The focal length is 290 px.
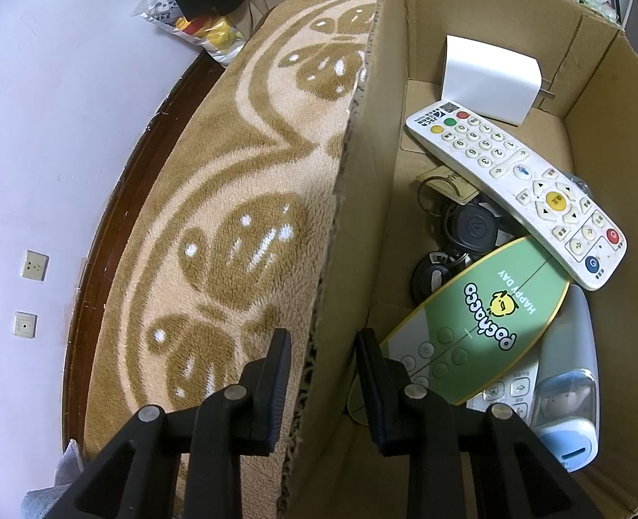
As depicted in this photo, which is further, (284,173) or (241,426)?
(284,173)

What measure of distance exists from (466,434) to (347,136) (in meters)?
0.086

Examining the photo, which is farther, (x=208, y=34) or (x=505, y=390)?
(x=208, y=34)

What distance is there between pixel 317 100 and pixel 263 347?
7.72 inches

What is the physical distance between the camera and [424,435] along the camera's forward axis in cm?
5.8

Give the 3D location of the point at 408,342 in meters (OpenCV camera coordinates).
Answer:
(0.044, 0.040, 0.133)

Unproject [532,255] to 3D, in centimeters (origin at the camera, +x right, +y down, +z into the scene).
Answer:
(10.2, -0.2, 11.0)

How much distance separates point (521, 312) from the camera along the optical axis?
0.110m

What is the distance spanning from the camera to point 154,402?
0.638 ft

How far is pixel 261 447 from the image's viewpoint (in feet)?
0.207

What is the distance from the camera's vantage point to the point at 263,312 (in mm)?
182

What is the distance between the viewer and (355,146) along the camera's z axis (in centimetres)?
6.9

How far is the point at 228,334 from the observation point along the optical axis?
18.9 cm

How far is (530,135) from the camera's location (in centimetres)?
14.8

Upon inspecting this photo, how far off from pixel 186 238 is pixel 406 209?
0.171 metres

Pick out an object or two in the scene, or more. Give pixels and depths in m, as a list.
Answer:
- green card (472, 332): 0.121 m
- cardboard box (350, 191): 0.071 m
- white remote (514, 191): 0.113 m

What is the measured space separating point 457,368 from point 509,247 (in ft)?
0.209

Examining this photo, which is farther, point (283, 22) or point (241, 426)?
point (283, 22)
